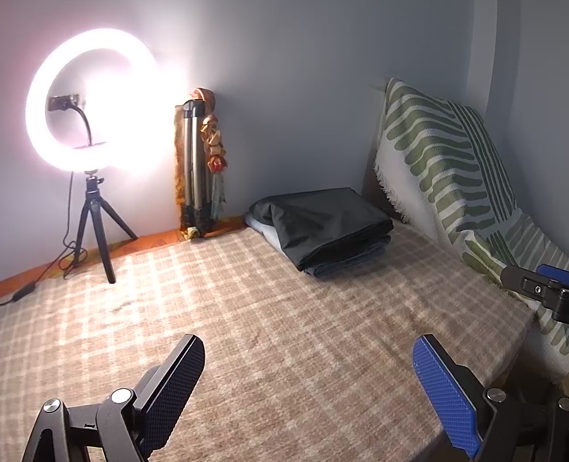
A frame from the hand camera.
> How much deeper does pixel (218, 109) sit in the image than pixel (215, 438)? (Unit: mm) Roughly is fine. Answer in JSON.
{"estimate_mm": 323}
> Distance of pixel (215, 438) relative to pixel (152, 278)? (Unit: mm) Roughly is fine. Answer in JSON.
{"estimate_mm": 306}
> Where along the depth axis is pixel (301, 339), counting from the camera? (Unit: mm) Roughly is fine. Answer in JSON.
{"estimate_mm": 359}
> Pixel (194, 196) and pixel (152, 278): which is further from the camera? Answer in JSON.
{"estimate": "pixel (194, 196)"}
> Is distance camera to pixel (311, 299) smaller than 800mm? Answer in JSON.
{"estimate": true}
